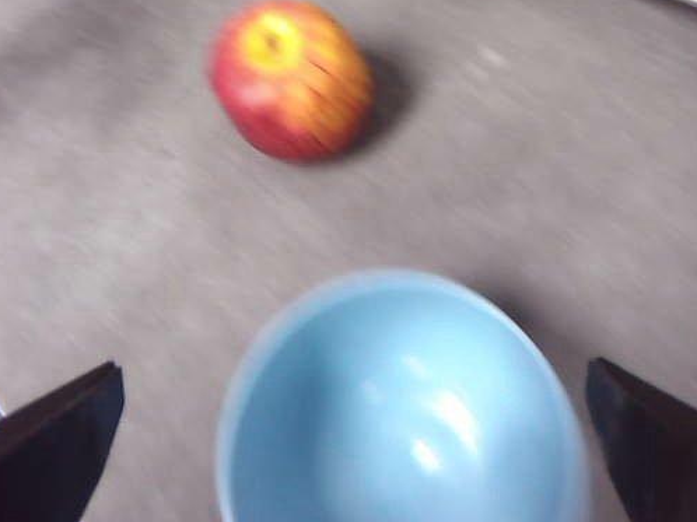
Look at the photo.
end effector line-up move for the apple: left: 2.9 centimetres, up: 3.2 centimetres
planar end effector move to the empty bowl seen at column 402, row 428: right: 1.9 centimetres, down: 10.0 centimetres
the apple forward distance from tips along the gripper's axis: 18.7 centimetres
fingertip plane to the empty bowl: 11.0 centimetres
